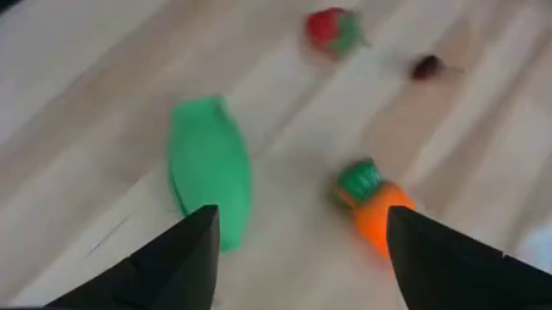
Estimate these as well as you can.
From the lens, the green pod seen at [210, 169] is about 22 cm away.
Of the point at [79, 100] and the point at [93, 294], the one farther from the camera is the point at [79, 100].
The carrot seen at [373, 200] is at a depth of 24 cm.
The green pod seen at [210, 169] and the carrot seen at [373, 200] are 10 cm apart.
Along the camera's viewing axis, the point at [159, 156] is 25 cm out.
